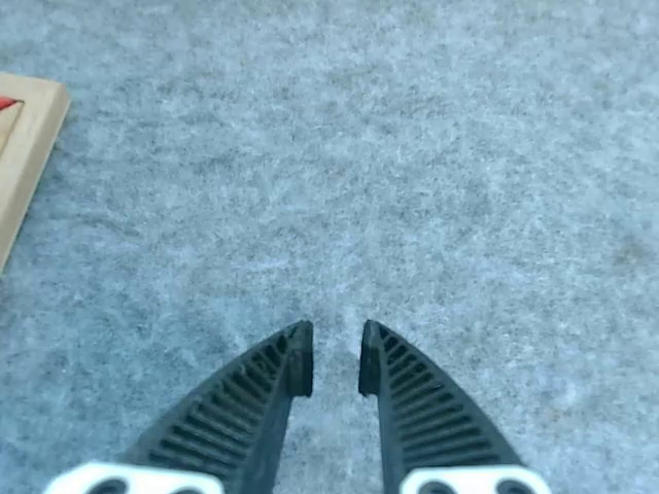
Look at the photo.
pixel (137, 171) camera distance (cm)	17.1
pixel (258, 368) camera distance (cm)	10.3
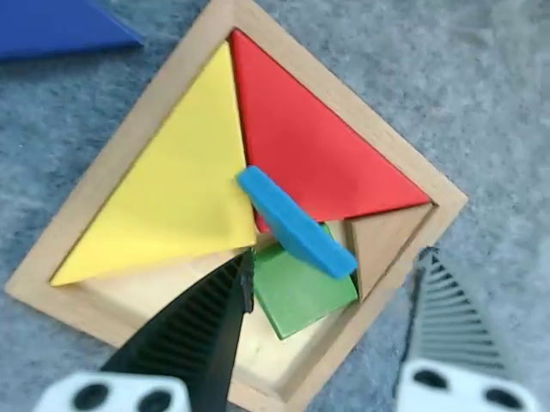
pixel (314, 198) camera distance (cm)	14.2
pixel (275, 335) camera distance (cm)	16.2
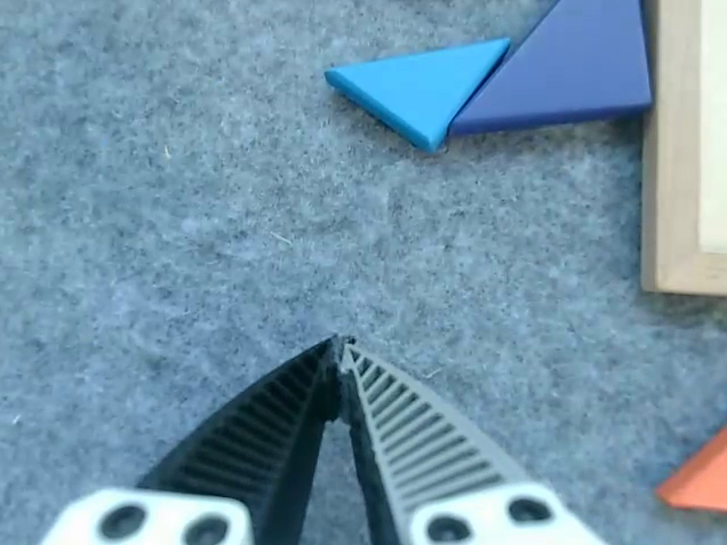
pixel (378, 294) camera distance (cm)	13.2
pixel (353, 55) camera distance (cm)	13.7
